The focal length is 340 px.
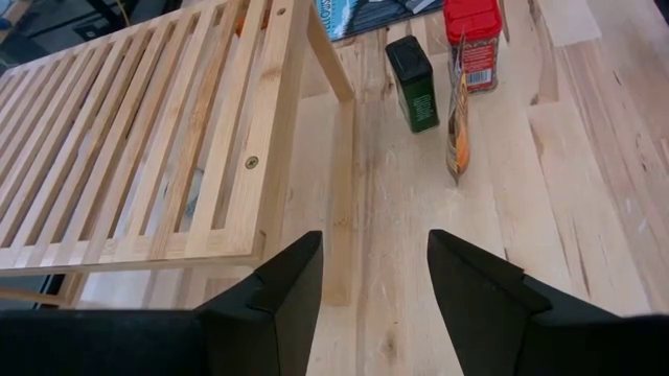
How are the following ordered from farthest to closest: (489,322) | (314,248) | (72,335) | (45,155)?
(45,155), (314,248), (489,322), (72,335)

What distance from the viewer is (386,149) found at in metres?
0.40

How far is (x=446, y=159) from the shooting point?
0.36 meters

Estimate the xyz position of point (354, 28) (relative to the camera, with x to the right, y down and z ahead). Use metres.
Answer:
(0.025, -0.243, 0.502)

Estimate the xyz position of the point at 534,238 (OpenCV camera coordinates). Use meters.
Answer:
(0.175, 0.042, 0.299)

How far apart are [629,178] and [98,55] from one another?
0.52 metres

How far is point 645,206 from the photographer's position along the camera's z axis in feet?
0.93

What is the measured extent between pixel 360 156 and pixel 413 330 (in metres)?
0.20

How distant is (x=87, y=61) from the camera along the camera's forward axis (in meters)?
0.34

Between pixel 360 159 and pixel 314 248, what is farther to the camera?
pixel 360 159

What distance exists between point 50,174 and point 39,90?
0.14 m

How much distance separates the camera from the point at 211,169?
0.734ft

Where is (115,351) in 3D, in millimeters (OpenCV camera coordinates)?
(-24, 17, 36)

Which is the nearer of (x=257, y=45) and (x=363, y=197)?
(x=257, y=45)

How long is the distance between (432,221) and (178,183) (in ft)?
0.76

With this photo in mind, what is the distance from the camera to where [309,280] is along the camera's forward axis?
0.09m

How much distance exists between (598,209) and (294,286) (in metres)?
0.33

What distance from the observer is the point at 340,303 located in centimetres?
32.9

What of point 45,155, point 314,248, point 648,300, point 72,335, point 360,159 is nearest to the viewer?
point 72,335

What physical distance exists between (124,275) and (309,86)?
1.163ft

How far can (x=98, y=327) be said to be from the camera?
0.116 feet

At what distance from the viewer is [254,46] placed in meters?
0.26

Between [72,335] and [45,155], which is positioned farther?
[45,155]
